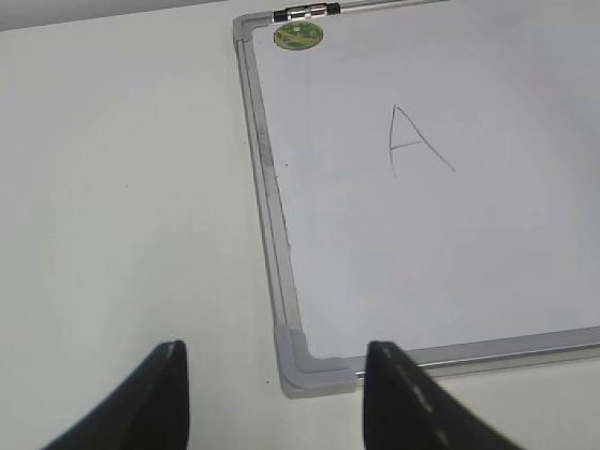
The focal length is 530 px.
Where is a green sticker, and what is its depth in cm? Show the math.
Pixel: (297, 34)
Edges: (274, 35), (322, 35)
Apparent size = 322 - 274 = 48 px
Real size ≈ 5.3 cm
Depth = focal length · real size / apparent size = 530 · 5.3 / 48 = 58.5 cm
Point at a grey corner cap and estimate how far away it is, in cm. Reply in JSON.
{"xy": [307, 376], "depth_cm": 33.8}
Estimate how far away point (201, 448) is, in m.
0.326
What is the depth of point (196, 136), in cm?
50.3
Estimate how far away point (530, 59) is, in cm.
51.6
